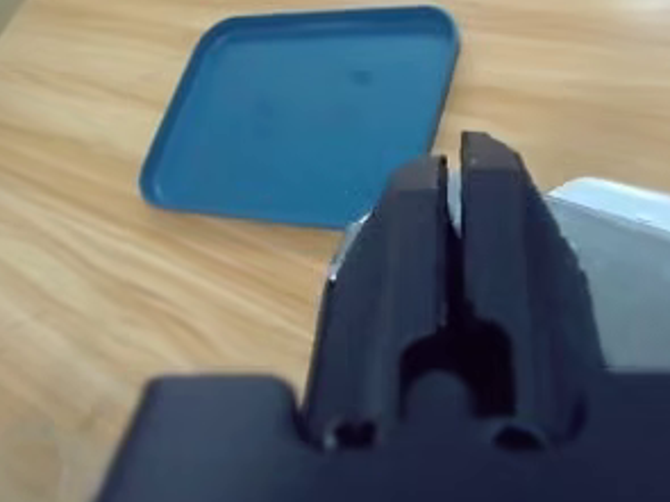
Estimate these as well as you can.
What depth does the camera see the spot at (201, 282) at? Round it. Around 49 cm
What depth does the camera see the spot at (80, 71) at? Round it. Around 66 cm
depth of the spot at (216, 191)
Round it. Around 51 cm
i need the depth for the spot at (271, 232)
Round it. Around 47 cm
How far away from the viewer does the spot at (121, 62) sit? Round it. Around 64 cm
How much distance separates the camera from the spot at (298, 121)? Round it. Around 49 cm
